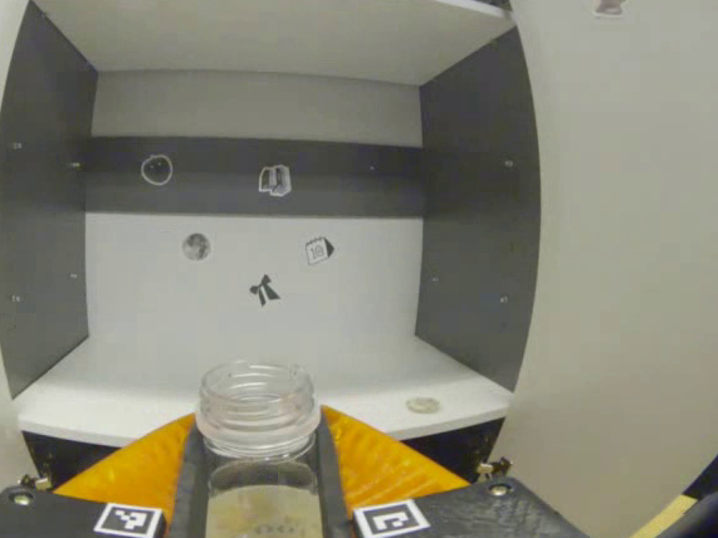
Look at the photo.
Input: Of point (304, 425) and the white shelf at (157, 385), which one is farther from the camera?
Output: the white shelf at (157, 385)
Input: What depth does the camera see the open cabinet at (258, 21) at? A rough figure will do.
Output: 35 cm
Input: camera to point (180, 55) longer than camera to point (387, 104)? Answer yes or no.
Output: no
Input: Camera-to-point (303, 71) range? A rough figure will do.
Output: 52 cm
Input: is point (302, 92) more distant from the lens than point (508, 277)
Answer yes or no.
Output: yes
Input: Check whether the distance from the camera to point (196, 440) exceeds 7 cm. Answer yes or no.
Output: yes
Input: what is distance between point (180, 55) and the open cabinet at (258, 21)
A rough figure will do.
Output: 15 cm
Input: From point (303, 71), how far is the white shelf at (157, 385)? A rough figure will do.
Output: 52 cm
